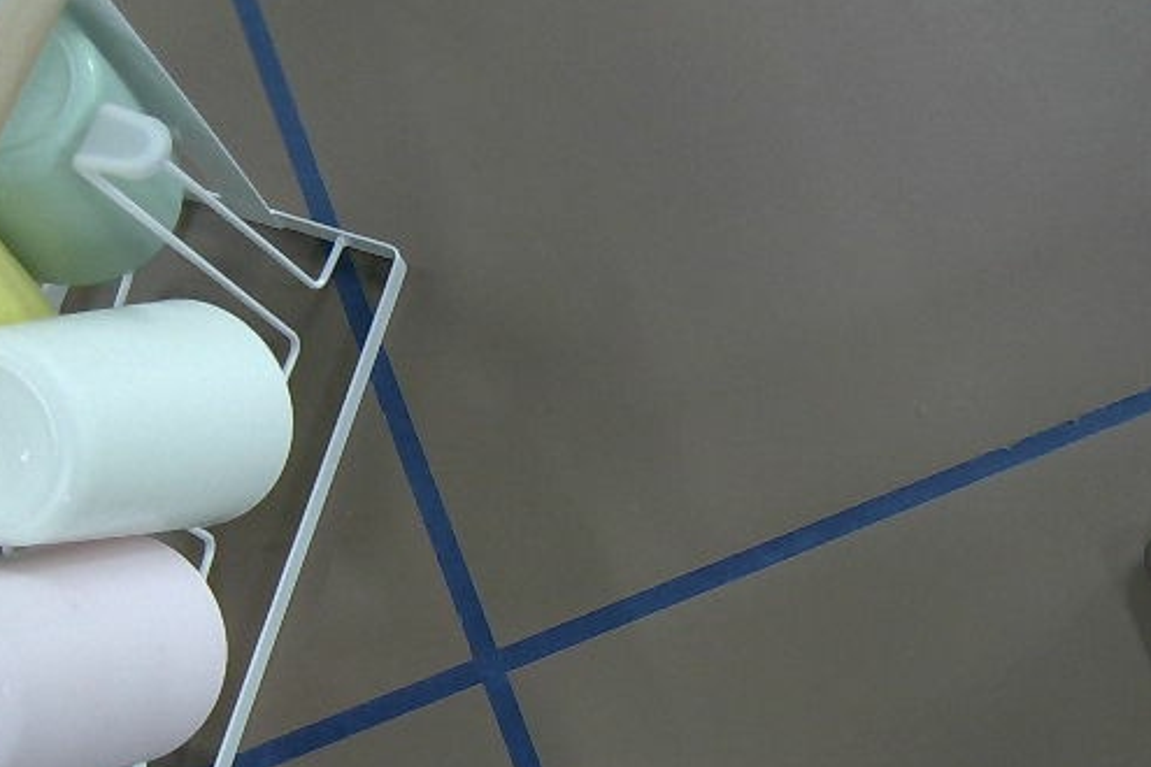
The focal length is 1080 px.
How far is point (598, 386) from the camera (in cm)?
45.7
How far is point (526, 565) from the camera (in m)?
0.442
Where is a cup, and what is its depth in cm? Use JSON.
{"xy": [136, 421], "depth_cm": 29.6}
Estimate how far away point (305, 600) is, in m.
0.433
